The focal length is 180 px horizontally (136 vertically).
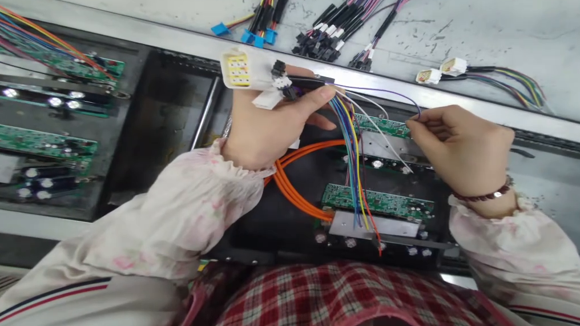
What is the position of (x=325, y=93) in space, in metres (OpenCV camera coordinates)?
(0.033, -0.083, 0.151)

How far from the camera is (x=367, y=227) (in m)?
0.218

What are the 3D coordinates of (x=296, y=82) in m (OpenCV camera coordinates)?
(0.006, -0.094, 0.153)

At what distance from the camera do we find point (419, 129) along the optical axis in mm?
167

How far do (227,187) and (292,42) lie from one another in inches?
10.98

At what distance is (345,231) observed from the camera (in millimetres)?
224

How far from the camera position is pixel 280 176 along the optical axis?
0.774ft

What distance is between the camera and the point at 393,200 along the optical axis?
0.240 metres

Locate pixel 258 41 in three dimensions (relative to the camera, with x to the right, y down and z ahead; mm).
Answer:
(-42, -218, 237)

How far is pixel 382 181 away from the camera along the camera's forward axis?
0.772 feet

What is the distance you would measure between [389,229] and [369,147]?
0.468 ft

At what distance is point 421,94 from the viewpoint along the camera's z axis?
0.210 meters

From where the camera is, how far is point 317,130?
9.35 inches

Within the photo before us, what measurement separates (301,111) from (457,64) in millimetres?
267

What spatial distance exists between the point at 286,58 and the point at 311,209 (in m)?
0.260

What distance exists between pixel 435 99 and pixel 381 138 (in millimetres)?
123

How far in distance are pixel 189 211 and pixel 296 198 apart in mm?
116

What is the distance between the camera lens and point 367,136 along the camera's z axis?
201 mm
